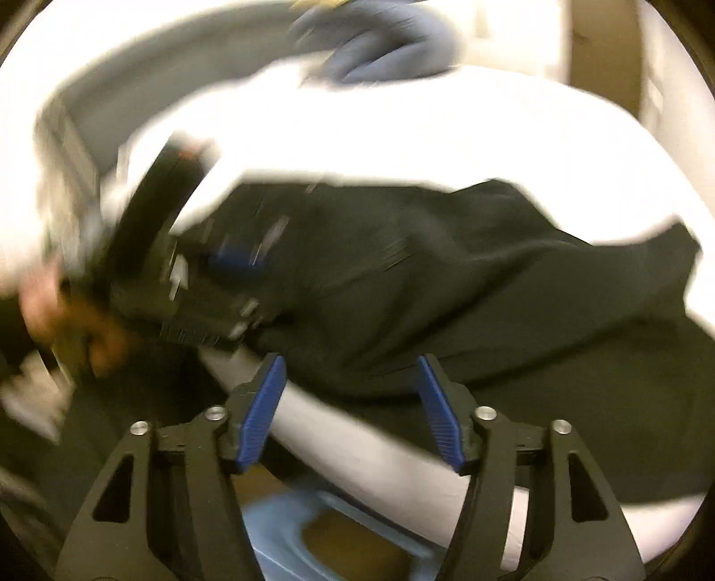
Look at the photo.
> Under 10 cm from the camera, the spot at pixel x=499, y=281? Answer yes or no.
no
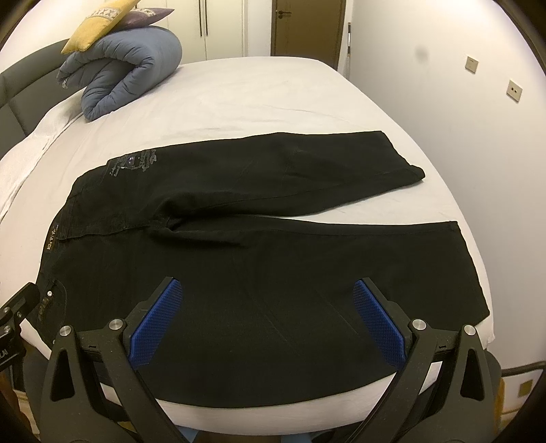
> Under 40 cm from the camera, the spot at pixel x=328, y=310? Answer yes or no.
yes
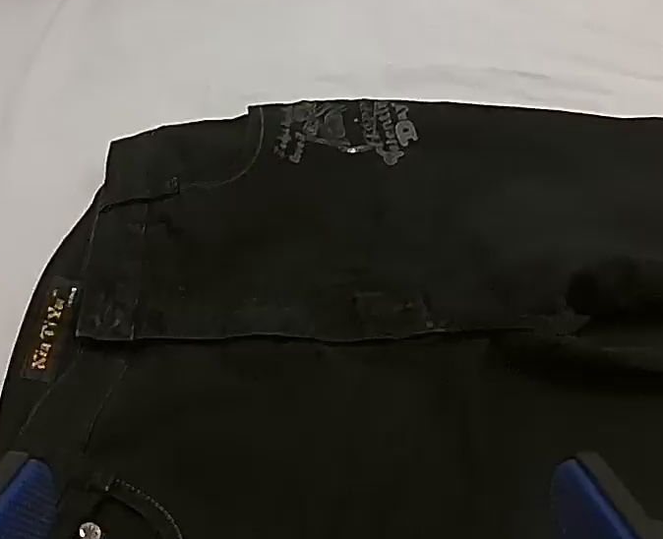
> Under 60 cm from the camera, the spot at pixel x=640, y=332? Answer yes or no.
yes
